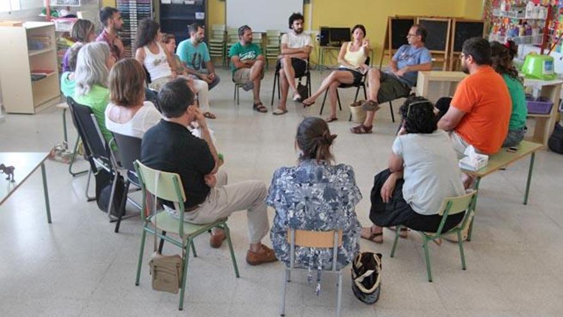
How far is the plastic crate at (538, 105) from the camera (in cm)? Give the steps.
Edge pixels: (526, 103), (553, 104)
True size ≈ 25.5 cm
Size in the image = √((553 - 526)² + (104 - 103)²) = 27 px
Focal length ≈ 530 px
Depth = focal length × true size / size in the image = 530 × 25.5 / 27 = 500.6 cm
